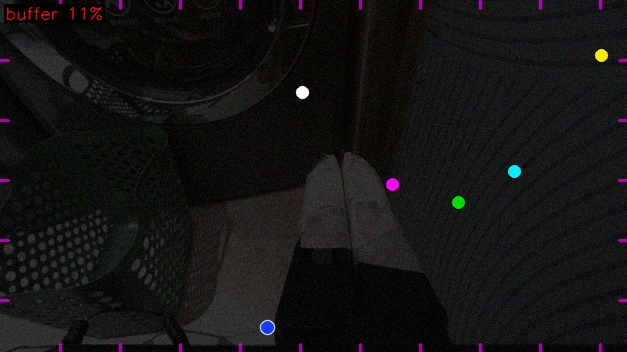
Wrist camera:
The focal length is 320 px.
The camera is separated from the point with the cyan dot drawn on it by 0.220 meters.
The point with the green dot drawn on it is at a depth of 0.293 meters.
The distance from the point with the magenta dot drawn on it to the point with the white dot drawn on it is 0.362 meters.
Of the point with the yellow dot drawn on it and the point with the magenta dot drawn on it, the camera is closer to the point with the yellow dot drawn on it.
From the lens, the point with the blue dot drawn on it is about 0.691 meters away.
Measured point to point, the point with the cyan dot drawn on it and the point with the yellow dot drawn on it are 0.086 meters apart.
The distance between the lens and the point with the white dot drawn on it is 0.720 meters.
